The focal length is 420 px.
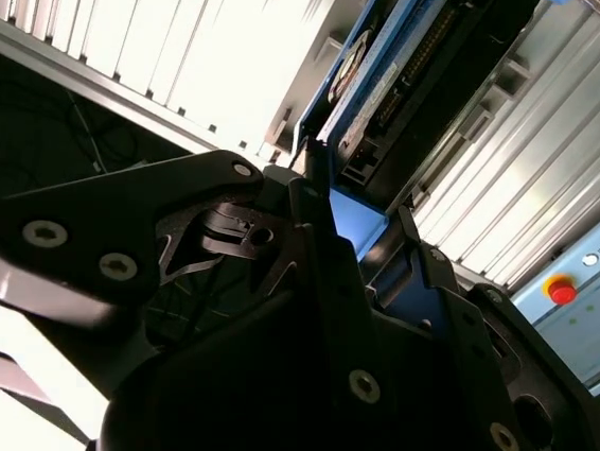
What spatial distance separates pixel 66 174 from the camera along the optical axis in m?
1.451

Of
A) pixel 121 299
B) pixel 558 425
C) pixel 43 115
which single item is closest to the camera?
pixel 121 299

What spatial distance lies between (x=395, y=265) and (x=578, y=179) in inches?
18.23

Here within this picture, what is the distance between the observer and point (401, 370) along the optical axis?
8.2cm

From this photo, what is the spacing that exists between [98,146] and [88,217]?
1.487 meters

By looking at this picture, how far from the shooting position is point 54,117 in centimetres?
136.0

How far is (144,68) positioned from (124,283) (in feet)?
1.496

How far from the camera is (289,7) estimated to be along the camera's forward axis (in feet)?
1.365

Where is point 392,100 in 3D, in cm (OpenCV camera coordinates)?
(2.9, -3.9, 12.9)

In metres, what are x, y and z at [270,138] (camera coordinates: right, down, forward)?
(-0.033, -0.100, 0.479)

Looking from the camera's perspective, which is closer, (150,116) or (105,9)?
(105,9)

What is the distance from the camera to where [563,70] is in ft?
1.379

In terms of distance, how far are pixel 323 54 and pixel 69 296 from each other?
0.412 metres

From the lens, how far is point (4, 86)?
132.2cm

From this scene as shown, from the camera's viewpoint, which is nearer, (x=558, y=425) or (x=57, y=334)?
(x=57, y=334)

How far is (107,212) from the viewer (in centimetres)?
7.8

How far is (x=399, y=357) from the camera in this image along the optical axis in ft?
0.278
